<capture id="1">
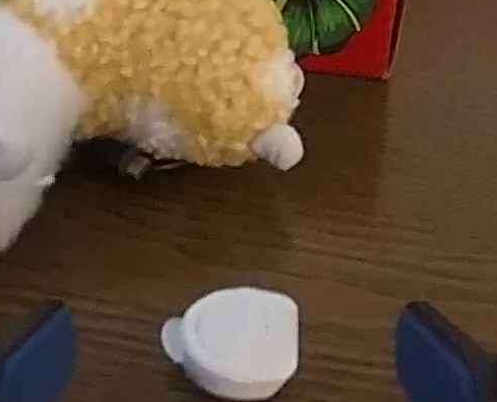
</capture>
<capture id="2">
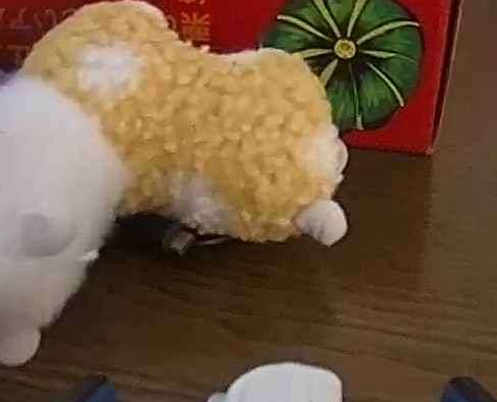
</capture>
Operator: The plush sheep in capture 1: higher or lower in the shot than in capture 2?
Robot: higher
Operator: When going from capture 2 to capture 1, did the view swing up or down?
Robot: down
